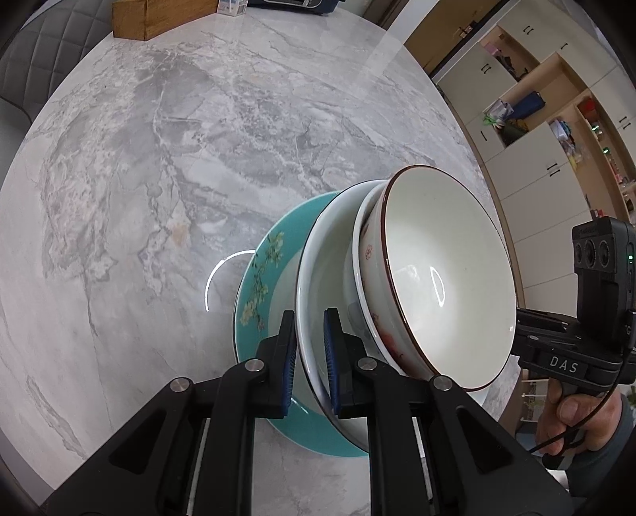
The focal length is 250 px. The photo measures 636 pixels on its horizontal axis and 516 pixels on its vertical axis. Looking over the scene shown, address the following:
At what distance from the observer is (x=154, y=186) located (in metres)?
0.18

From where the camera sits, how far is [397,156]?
29.6 cm

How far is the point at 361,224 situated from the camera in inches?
4.28

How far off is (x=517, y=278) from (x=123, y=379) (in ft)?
8.61

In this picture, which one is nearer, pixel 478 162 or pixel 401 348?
pixel 401 348

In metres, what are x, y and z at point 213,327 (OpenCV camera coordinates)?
(-0.072, 0.054, 0.167)

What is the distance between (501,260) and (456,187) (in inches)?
2.28

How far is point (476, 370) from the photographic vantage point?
100mm

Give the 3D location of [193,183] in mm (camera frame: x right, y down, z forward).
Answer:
(-103, -62, 192)

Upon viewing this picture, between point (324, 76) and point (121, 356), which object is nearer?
point (121, 356)

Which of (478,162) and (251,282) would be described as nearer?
(251,282)

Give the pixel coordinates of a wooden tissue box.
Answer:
[158, 15]

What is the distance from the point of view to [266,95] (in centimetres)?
25.2

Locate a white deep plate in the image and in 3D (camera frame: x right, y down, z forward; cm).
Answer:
[318,278], at (0.3, 1.1, 11.4)

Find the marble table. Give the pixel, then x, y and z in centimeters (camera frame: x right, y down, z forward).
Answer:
(158,158), at (-14.2, -9.0, 18.6)

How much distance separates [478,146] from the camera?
2.01m

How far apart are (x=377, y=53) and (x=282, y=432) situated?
0.68 m

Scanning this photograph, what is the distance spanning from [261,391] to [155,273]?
0.466ft

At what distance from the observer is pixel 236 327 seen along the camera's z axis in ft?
0.43

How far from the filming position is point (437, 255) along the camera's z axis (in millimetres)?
144
